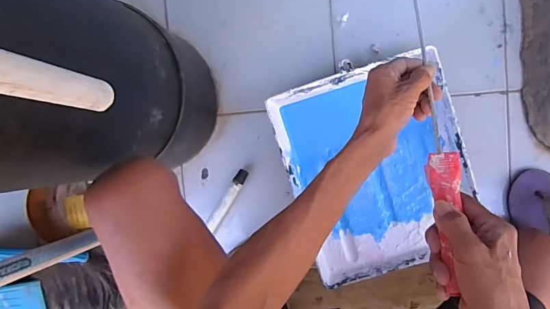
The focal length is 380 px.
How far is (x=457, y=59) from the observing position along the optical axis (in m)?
0.657

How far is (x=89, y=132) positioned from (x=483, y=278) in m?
0.400

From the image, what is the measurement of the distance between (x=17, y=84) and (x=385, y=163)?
533mm

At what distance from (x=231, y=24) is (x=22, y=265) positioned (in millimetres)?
484

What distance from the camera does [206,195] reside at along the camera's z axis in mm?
742

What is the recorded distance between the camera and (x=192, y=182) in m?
0.744

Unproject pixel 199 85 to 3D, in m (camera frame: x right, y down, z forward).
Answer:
(-0.119, -0.110, 0.654)

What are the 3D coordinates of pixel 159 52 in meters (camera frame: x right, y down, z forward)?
(-0.148, -0.133, 0.537)

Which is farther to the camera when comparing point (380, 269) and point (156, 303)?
point (380, 269)

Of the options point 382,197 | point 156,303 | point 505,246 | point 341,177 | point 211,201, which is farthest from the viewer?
point 211,201

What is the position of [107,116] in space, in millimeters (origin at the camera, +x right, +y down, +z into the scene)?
(-175, -39, 439)

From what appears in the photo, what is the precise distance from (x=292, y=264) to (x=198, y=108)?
14.23 inches

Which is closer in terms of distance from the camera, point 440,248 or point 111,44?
point 440,248

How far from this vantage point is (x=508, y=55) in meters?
0.639

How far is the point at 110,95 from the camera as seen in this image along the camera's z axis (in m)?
0.339

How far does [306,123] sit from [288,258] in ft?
1.183

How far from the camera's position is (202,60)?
72.5cm

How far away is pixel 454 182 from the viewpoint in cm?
36.4

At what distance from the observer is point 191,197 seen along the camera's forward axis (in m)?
0.747

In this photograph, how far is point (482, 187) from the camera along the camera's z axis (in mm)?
673

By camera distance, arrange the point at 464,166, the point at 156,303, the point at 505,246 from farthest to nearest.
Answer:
the point at 464,166 → the point at 156,303 → the point at 505,246

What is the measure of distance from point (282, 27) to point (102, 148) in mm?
393

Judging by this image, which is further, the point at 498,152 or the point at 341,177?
the point at 498,152
